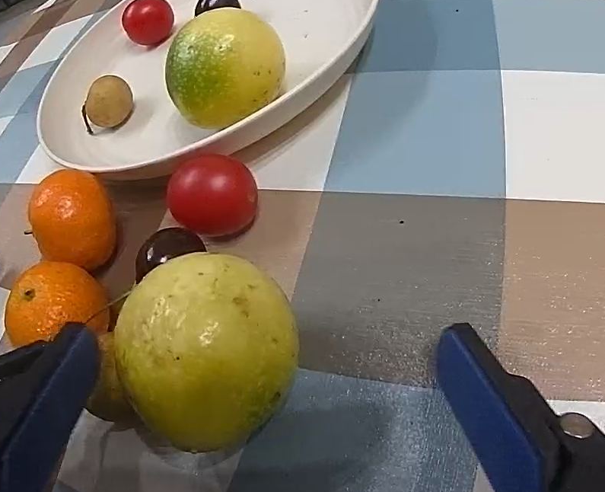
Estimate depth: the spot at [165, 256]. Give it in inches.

5.7 inches

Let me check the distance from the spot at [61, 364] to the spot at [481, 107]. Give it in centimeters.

16.4 centimeters

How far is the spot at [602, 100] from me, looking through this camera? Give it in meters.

0.149 meters

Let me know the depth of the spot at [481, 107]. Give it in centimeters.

16.6 centimeters

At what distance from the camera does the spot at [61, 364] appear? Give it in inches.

3.6 inches

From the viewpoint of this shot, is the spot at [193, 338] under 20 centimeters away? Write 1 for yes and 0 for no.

1

